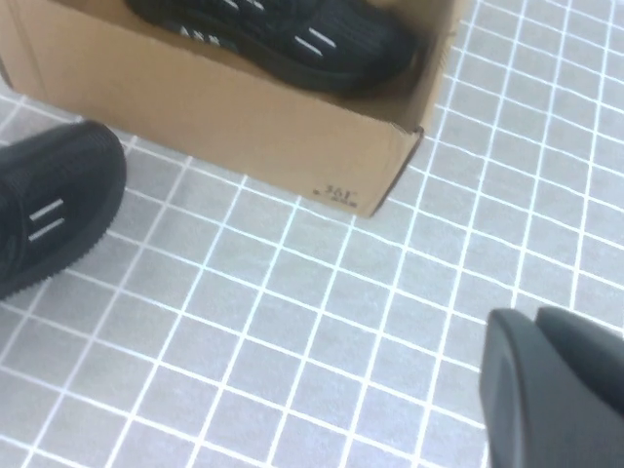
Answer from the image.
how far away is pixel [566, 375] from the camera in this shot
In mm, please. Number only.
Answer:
83
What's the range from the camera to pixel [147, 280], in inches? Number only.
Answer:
19.3
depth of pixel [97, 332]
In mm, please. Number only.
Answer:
462
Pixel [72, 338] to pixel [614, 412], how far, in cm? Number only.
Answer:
44.5
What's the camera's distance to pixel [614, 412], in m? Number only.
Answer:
0.072
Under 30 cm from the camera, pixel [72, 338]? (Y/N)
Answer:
N.
